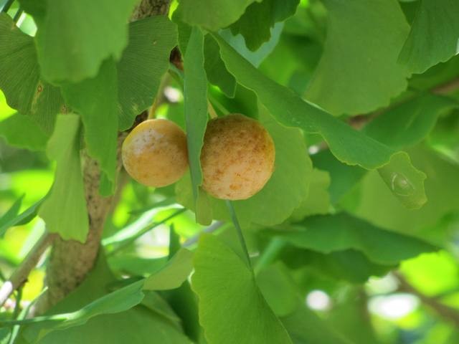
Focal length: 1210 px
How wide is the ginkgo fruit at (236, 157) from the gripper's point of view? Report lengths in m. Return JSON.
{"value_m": 0.022}
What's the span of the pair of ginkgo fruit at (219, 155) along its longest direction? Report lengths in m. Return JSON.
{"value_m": 0.046}
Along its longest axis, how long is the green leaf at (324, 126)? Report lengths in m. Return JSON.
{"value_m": 0.077}
